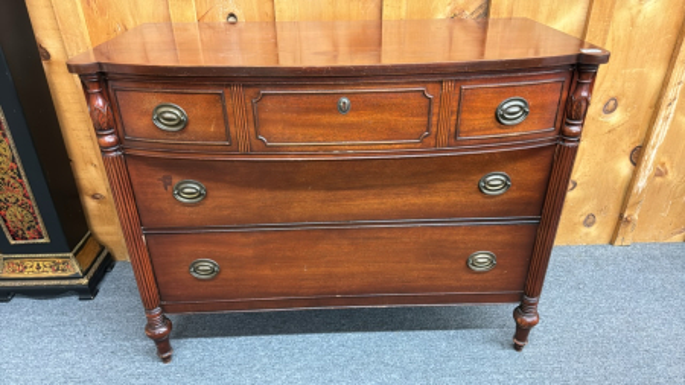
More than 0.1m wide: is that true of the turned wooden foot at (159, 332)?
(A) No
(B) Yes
A
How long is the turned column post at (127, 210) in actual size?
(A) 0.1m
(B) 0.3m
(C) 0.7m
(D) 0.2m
C
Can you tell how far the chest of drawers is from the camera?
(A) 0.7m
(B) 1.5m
B
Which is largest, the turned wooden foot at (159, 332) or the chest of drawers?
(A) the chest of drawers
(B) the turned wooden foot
A
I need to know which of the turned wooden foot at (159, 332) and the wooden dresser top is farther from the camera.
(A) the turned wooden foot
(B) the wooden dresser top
A
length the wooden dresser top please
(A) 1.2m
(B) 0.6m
A
